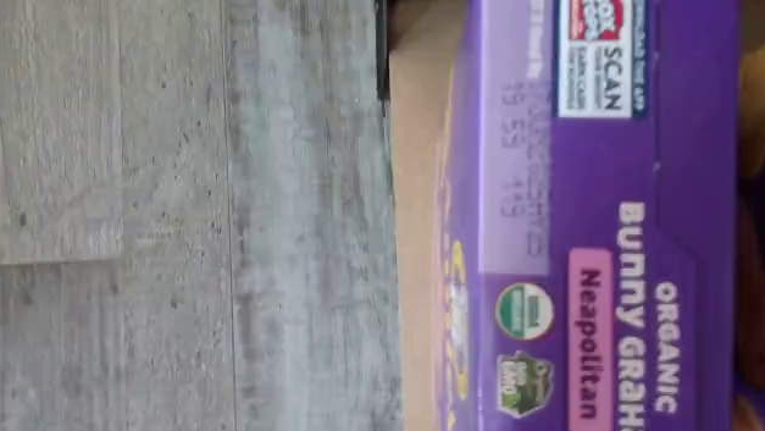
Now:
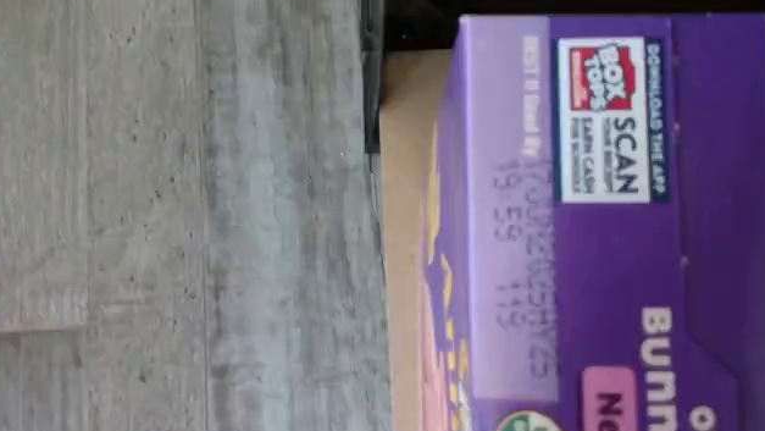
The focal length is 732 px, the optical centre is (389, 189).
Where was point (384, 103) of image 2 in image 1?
[394, 49]
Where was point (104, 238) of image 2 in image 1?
[137, 177]
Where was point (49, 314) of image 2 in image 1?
[87, 246]
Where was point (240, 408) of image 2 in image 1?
[263, 332]
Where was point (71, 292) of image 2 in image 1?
[107, 226]
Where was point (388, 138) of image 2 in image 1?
[397, 82]
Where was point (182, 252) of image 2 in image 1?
[208, 190]
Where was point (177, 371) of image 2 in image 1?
[205, 299]
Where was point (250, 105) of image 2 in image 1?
[270, 55]
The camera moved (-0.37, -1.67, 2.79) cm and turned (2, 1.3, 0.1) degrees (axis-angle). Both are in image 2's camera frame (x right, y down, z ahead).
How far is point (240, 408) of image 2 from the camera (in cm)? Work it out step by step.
Same point in image 1: (263, 332)
Lens distortion: small
Corrected for the turn = (263, 332) rotated by (-2, -1.3, -0.1) degrees = (245, 360)
Shift in y = 360 - 408 = -48 px
Pixels from centre = 360 - 189 = 171 px
Depth = (focal length * move down - pixels from centre * move ahead) / shift = (732 * (-1.67) - 171 * 2.79) / (-48) = (-1222.44 - 477.09) / (-48) = -1699.53 / (-48) = 35.4 cm
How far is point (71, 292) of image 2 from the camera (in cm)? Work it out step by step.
Same point in image 1: (107, 226)
Lens distortion: small
Corrected for the turn = (107, 226) rotated by (-2, -1.3, -0.1) degrees = (87, 253)
Shift in y = 253 - 292 = -39 px
Pixels from centre = 253 - 189 = 64 px
Depth = (focal length * move down - pixels from centre * move ahead) / shift = (732 * (-1.67) - 64 * 2.79) / (-39) = (-1222.44 - 178.56) / (-39) = -1401 / (-39) = 35.9 cm
